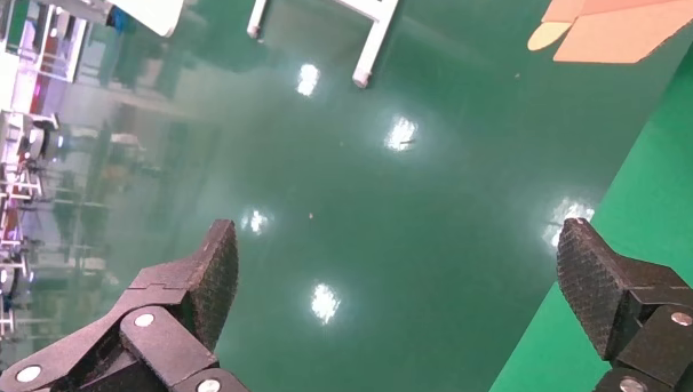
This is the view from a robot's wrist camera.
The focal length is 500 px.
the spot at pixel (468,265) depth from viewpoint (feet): 4
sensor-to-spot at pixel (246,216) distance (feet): 8
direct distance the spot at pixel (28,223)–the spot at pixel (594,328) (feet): 18
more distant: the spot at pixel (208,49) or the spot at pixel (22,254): spot at pixel (22,254)
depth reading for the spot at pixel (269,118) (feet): 7
